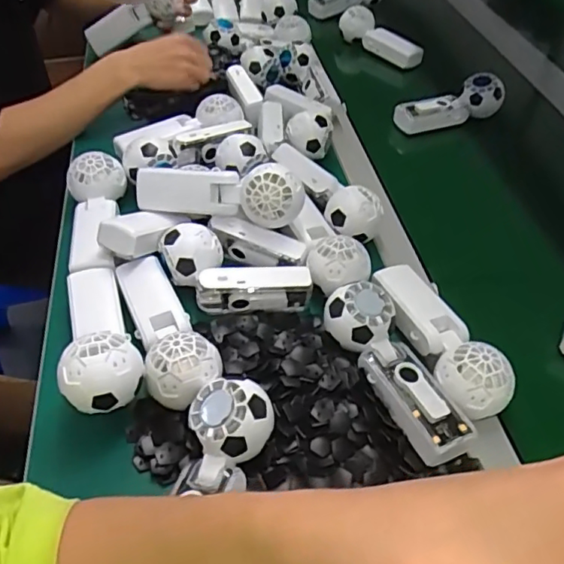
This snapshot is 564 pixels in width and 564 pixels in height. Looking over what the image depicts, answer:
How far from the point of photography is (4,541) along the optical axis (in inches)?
11.57

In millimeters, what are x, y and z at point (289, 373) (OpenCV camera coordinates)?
(6, 77, 474)

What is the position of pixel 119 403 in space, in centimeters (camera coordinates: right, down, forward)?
(-12.5, 9.3, 43.0)

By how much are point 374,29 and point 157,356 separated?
739 millimetres

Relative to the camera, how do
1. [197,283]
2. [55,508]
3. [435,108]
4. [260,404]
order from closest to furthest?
[55,508]
[260,404]
[197,283]
[435,108]

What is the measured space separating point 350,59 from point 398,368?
2.265 ft

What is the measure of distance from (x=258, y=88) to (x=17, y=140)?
13.50 inches

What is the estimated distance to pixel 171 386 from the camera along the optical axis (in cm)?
44.5

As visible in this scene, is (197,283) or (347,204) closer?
(197,283)

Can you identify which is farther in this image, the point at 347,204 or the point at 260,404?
the point at 347,204

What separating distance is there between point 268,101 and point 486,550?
0.673 metres

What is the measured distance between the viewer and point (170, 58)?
0.749m

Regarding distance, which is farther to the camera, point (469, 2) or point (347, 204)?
point (469, 2)

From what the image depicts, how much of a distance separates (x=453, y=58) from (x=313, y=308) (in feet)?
2.718

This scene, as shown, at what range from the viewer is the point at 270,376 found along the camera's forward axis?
1.543 ft

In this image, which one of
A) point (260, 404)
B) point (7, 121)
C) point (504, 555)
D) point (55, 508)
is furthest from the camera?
point (7, 121)

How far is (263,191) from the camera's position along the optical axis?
21.07 inches

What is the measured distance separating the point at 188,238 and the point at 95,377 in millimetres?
173

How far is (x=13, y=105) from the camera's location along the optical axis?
2.218 ft

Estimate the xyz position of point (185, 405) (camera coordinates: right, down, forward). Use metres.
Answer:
(-0.078, 0.099, 0.450)

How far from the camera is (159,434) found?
1.480ft

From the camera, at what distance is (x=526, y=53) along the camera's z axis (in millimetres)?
1497

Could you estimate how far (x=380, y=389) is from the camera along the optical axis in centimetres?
47.2
